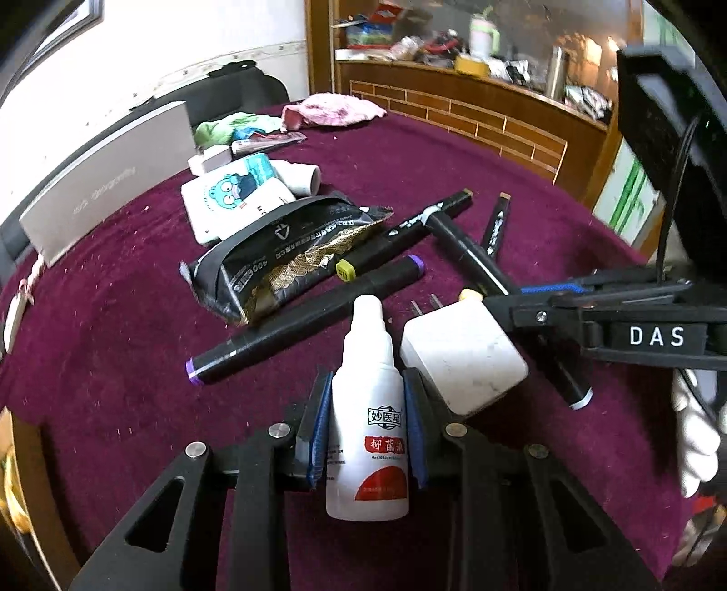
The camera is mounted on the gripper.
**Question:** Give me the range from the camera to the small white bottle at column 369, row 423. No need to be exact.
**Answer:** 4 in

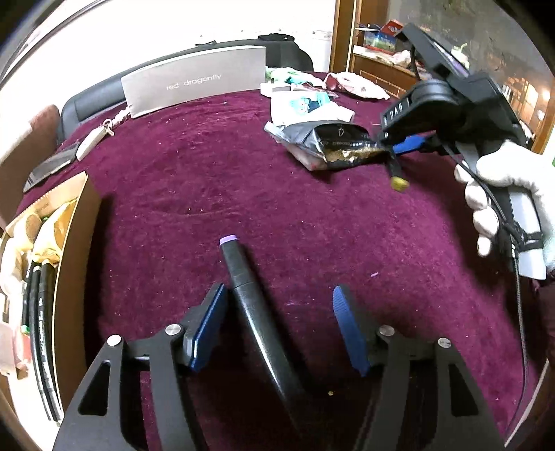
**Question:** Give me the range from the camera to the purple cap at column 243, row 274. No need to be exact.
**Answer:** 5 in

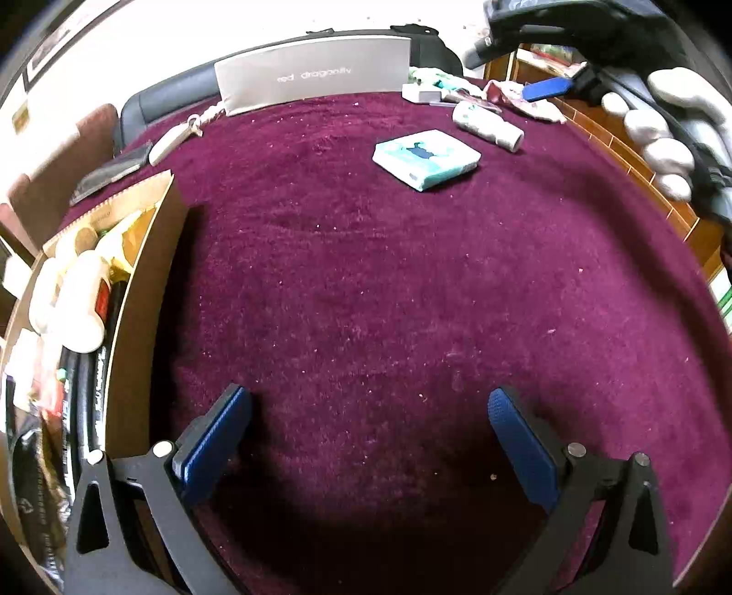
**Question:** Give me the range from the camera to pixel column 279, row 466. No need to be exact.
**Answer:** 4 in

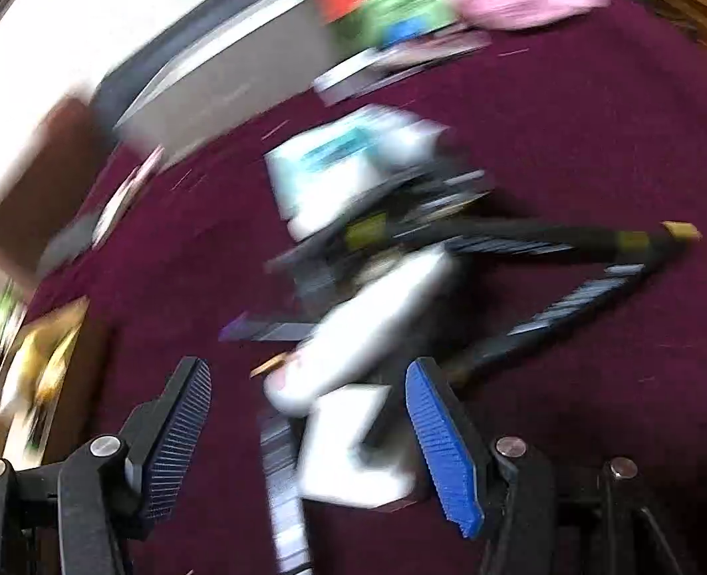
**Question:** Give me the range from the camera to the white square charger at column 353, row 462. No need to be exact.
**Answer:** 6 in

